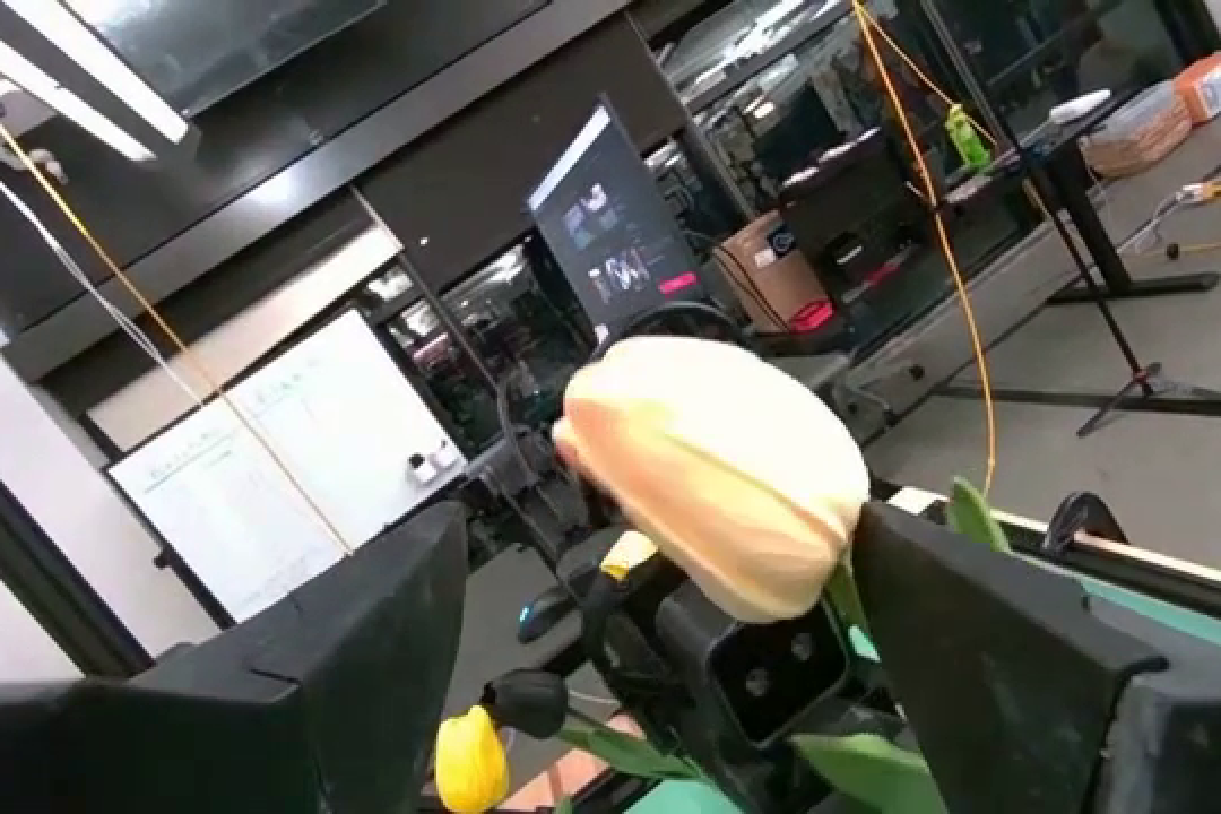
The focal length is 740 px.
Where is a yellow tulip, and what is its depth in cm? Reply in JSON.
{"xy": [715, 448], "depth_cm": 10.3}
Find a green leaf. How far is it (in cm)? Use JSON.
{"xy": [867, 767], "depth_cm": 20.1}
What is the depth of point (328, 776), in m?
0.06
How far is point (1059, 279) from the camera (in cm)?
352.4
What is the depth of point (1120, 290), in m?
3.01
